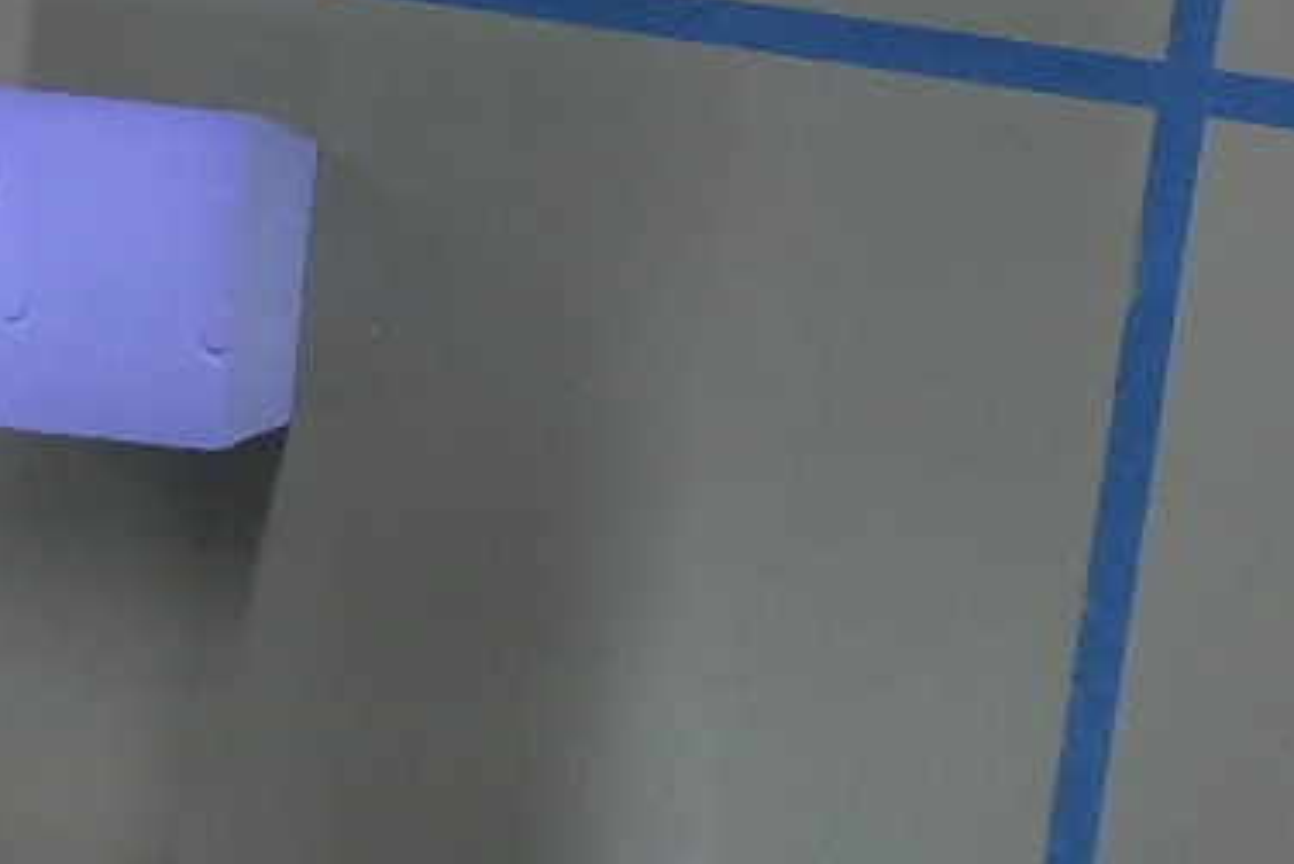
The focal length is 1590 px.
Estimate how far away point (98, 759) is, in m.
0.341
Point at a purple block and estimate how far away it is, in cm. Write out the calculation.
Position in the image: (104, 253)
Opposite edges: (84, 436), (121, 100)
Apparent size = √((121 - 84)² + (436 - 100)²) = 338 px
Real size ≈ 6.0 cm
Distance = focal length · real size / apparent size = 1590 · 6.0 / 338 = 28.2 cm
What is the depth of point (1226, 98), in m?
0.332
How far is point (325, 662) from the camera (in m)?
0.339
